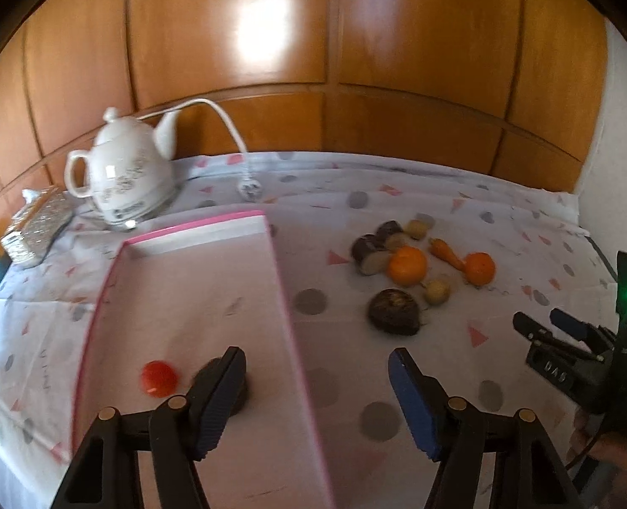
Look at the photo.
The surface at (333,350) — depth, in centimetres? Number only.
19.3
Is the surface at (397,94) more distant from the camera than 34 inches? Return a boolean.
false
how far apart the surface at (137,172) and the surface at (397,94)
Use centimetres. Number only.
45.0
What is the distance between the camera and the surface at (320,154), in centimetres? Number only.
44.5
